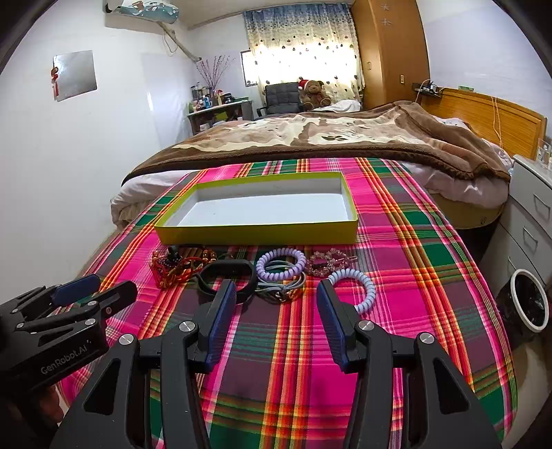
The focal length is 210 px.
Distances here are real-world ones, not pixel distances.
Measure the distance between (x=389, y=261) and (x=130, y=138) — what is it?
1.984 meters

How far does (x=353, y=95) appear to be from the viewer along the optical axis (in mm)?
2110

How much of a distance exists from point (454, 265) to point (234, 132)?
1.348 m

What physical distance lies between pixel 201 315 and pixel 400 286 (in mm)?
187

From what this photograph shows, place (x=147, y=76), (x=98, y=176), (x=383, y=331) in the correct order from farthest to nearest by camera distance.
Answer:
(x=147, y=76)
(x=98, y=176)
(x=383, y=331)

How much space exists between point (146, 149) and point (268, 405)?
6.904 ft

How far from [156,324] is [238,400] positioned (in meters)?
0.118

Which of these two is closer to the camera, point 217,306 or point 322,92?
point 217,306

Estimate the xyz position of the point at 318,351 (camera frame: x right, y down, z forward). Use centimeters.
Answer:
(3.5, 9.4, 14.6)

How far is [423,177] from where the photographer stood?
53.4 cm

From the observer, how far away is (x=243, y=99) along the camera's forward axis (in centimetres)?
233.3

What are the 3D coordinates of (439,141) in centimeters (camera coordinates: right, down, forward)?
(78.0, -42.7, 70.9)

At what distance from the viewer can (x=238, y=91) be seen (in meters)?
2.343

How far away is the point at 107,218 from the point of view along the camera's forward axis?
1227 mm

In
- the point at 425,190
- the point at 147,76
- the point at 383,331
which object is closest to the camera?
the point at 383,331

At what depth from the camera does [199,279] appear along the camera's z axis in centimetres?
20.7

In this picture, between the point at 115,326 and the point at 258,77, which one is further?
the point at 258,77

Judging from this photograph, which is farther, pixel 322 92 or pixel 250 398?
pixel 322 92

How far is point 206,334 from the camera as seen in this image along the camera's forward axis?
0.071m

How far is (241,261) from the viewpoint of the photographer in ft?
0.730

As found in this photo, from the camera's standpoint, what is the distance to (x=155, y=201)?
0.439 meters

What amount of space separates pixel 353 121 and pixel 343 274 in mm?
1413

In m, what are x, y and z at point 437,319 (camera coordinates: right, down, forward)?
(0.150, 0.081, 0.140)
